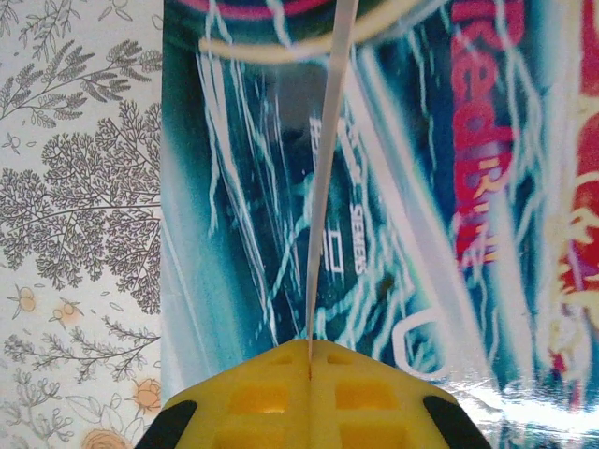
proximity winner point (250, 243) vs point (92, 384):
point (250, 243)
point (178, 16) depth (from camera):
6.4 inches
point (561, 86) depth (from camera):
5.1 inches
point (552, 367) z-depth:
5.6 inches
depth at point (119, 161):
7.2 inches
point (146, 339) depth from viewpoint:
7.6 inches
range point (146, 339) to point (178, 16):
6.3 inches
